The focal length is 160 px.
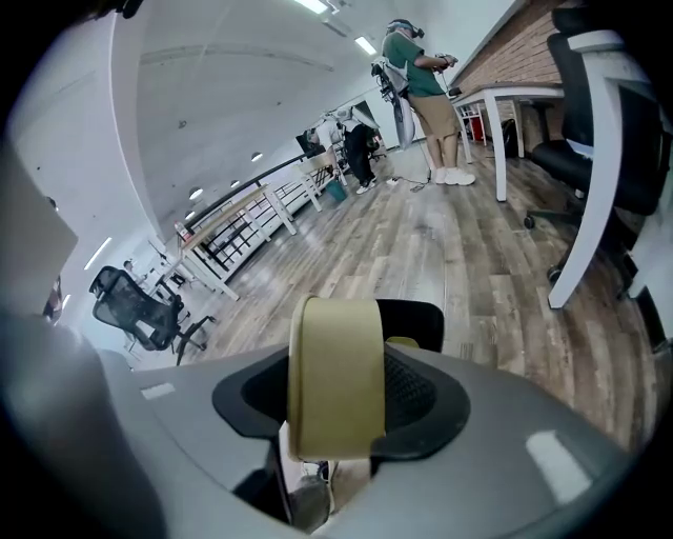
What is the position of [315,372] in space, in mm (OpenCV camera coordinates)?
(-13, 64, 84)

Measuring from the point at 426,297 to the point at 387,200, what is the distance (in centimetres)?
124.4

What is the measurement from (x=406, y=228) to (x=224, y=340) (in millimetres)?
1667

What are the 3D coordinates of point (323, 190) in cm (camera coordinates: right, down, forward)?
(-37.4, -189.1, 375.8)

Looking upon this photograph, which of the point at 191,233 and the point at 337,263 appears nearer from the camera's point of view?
the point at 337,263

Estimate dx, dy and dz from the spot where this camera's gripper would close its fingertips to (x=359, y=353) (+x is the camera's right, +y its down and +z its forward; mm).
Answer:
(20, 2, -16)

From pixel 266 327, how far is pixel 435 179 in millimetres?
1975

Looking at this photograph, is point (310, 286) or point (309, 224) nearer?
point (310, 286)

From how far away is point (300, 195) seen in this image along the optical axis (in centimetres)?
336.9

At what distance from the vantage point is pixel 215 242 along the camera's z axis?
6.597 ft

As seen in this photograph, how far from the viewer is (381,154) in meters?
4.02

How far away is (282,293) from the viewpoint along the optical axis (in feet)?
3.89

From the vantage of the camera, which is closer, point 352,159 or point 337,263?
point 337,263

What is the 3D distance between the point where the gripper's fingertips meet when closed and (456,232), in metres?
1.01

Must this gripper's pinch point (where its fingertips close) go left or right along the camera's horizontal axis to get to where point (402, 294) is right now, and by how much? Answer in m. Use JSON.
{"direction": "right", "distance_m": 0.302}

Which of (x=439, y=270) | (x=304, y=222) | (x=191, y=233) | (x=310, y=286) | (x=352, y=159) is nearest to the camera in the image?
(x=439, y=270)

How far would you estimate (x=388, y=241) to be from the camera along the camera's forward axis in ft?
3.41

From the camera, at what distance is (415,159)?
2.38 metres

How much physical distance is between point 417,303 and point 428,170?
7.055 ft

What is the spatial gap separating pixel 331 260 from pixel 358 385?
1114mm

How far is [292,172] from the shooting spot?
6.574ft

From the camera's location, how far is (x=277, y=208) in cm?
189.4

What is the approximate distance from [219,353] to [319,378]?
4.743 ft

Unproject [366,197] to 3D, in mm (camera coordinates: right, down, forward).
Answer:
(360, -864, 1913)

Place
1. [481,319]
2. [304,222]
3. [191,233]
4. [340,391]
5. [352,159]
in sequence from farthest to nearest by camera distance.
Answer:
[304,222], [352,159], [191,233], [481,319], [340,391]

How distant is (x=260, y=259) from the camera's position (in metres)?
2.07

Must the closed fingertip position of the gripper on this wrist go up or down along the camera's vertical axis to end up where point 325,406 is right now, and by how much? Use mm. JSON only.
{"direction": "down", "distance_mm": 31}
